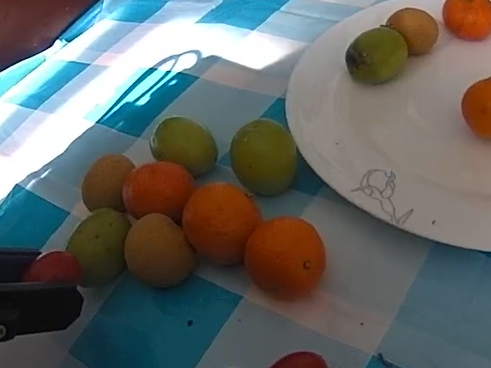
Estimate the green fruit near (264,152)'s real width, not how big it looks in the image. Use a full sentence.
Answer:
The width across the green fruit near (264,152) works out to 28 mm.
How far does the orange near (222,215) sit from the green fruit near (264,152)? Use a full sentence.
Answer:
Going straight from the green fruit near (264,152) to the orange near (222,215) covers 36 mm.
